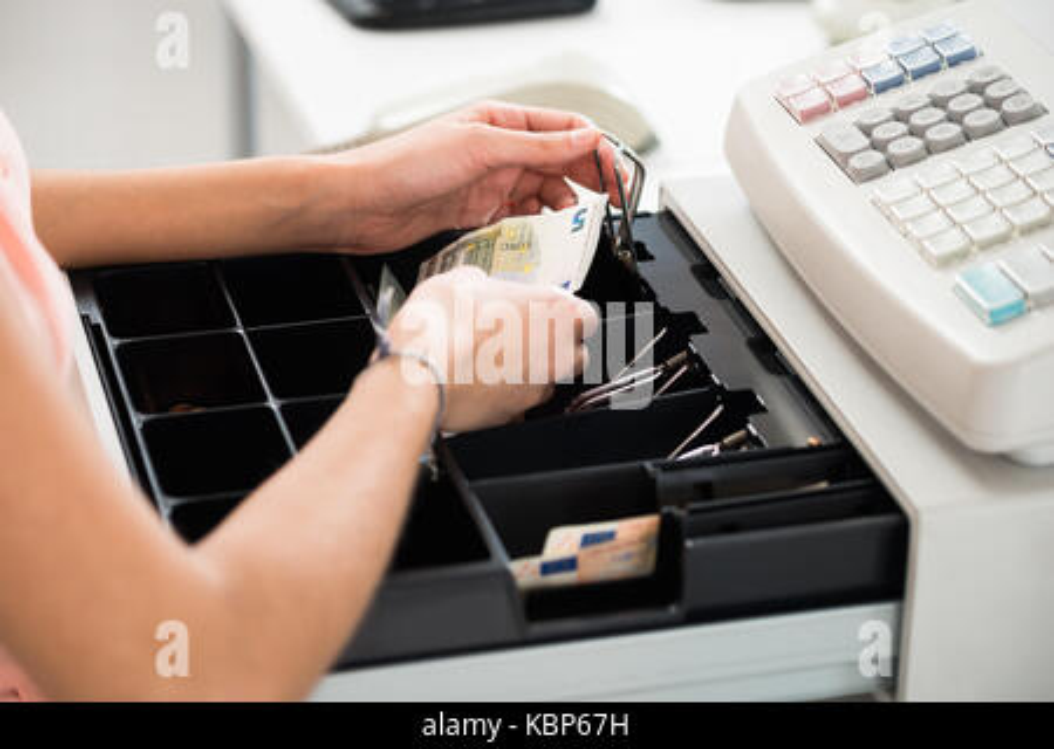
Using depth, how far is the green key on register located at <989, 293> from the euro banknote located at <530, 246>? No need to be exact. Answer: approx. 276 millimetres
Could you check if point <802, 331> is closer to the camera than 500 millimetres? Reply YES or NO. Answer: NO
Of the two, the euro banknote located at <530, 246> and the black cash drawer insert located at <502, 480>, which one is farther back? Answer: the euro banknote
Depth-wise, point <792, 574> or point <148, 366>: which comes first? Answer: point <792, 574>
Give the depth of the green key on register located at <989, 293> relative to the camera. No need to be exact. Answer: approx. 933 millimetres
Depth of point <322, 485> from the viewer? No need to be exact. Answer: approx. 904 millimetres
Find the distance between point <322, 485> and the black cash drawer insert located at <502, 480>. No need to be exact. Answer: approx. 87 millimetres
